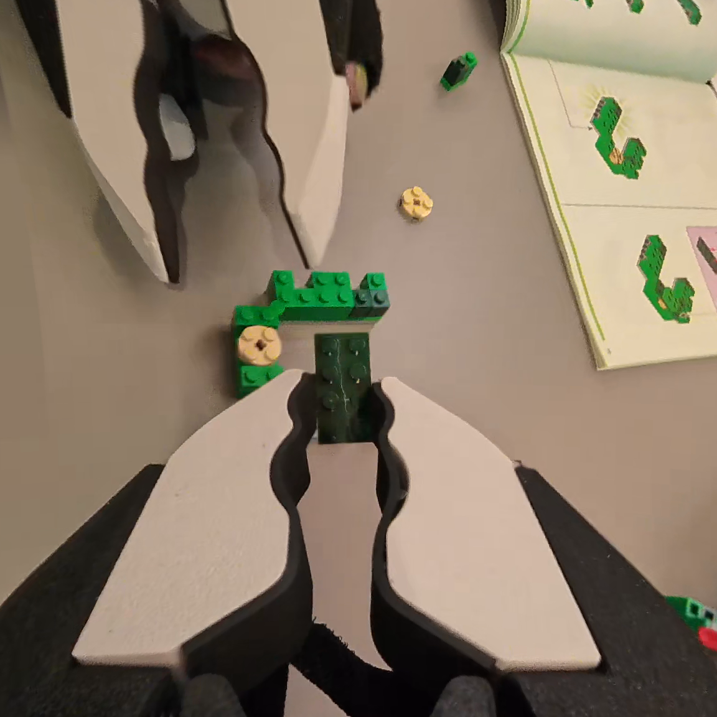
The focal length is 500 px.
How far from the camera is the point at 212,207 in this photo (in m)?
0.222

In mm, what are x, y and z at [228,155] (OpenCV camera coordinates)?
(-59, -87, 235)

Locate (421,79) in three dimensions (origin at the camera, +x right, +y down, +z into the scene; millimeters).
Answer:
(33, -147, 295)

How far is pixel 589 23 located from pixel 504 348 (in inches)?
8.50

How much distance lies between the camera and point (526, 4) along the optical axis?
1.012 feet

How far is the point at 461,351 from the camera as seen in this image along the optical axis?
24.0 cm

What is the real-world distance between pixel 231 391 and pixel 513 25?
0.268 m

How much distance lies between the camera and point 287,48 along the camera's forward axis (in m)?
0.158

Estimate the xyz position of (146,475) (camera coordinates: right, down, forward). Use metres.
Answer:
(-0.039, 0.022, 0.088)

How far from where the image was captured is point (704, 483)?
263 millimetres

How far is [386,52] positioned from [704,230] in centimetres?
22.2

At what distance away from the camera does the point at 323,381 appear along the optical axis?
14.3cm

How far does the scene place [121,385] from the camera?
182 millimetres

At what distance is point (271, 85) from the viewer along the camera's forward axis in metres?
0.160

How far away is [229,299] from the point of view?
0.210 m

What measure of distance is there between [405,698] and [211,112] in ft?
0.848
